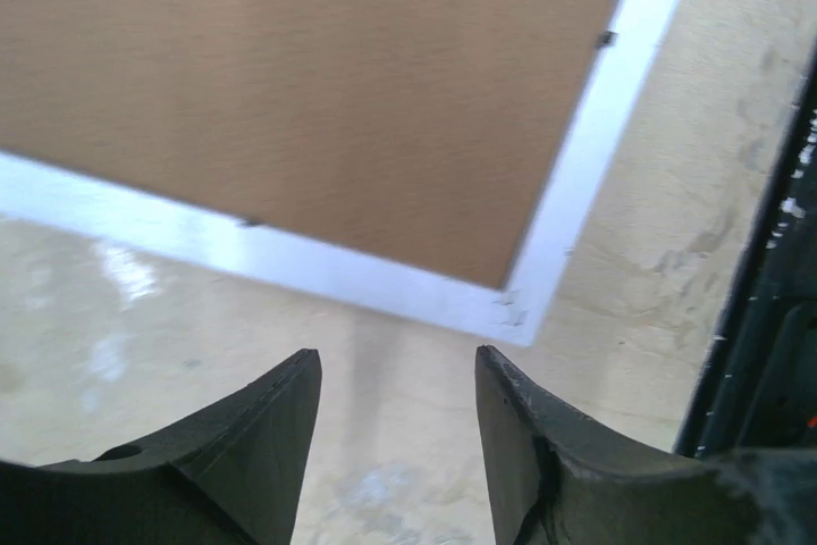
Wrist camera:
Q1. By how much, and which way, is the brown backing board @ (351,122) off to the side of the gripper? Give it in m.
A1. Left: 0.017 metres

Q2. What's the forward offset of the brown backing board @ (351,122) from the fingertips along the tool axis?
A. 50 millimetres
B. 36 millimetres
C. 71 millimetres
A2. C

